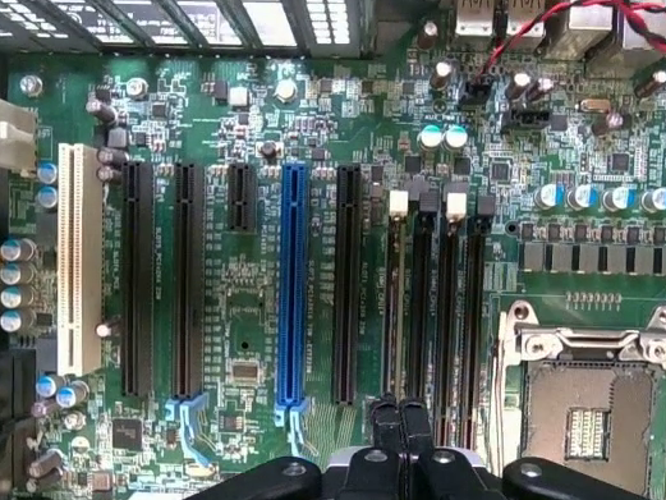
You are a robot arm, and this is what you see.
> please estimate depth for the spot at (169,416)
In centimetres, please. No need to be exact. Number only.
19
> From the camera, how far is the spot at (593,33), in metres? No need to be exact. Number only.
0.17
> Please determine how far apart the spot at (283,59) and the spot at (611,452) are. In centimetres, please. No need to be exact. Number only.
20
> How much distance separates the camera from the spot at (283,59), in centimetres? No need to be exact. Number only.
20
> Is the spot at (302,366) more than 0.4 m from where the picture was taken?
no
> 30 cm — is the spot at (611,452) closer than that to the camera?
yes
